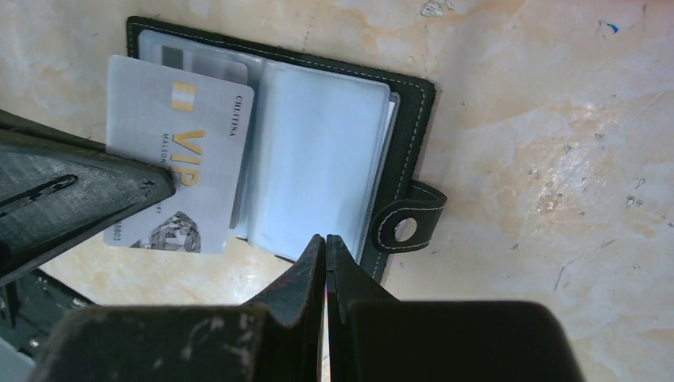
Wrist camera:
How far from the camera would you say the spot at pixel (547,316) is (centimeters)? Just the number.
3.4
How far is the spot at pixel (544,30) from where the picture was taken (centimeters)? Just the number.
11.8
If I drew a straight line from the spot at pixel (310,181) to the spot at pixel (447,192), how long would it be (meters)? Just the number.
0.062
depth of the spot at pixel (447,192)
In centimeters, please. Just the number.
14.8
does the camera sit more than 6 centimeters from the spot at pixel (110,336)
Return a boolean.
False
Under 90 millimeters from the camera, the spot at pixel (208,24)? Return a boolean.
False
